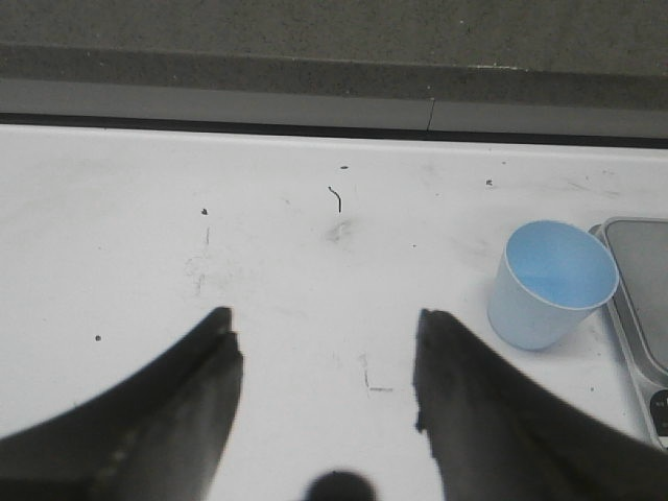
How far from the camera would you say the surface at [379, 56] is in meters? 0.483 metres
Give the depth of the surface at [586, 80] relative to the camera. I need it in meters. 0.487 metres
Which lies at the greater depth: the surface at [551, 450] or the surface at [635, 434]? the surface at [635, 434]
What's the distance between the surface at [635, 434] and the surface at [60, 58] in meters? 0.573 metres
